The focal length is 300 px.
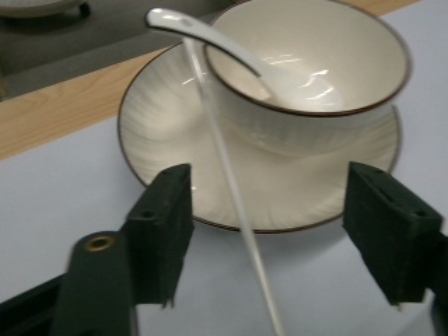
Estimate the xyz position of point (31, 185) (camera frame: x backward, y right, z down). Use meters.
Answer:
(-0.200, -0.124, 0.011)

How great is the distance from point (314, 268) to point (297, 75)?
4.88 inches

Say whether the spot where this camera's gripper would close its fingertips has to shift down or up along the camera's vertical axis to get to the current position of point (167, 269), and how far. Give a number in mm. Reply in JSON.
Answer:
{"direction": "down", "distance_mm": 18}

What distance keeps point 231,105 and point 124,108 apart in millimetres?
80

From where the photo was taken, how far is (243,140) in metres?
0.208

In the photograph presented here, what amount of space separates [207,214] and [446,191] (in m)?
0.157

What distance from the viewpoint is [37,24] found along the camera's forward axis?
1485 millimetres

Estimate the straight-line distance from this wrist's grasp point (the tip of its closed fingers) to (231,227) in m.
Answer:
0.042

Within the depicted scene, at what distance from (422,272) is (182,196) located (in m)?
0.063

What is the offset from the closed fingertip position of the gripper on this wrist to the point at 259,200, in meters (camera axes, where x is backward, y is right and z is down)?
(-0.067, 0.006, 0.013)

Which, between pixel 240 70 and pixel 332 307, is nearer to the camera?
pixel 332 307

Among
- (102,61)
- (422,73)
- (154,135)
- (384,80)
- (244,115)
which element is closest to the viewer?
(244,115)

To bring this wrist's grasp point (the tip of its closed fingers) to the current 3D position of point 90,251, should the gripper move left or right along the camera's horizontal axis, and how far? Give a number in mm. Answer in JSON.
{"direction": "left", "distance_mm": 44}

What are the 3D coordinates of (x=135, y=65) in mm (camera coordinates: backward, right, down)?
(-305, -88, -103)

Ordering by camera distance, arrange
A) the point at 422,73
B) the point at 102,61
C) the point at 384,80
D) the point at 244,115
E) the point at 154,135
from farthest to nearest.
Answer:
the point at 102,61 > the point at 422,73 > the point at 154,135 > the point at 384,80 > the point at 244,115

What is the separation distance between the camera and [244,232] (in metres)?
0.143

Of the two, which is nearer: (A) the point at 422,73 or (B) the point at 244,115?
(B) the point at 244,115

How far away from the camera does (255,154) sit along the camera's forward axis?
20.0cm

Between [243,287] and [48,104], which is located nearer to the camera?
[243,287]

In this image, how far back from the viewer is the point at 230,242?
0.568 ft

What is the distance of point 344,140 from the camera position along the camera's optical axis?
15.3 centimetres

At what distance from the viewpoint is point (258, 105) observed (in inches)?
5.36

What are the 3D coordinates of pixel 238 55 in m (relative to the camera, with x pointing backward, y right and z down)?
(-0.166, 0.008, -0.062)

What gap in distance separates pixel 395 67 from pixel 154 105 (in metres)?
0.153

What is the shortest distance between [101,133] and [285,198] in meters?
0.140

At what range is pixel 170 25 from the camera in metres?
0.150

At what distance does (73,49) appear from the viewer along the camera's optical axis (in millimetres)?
1363
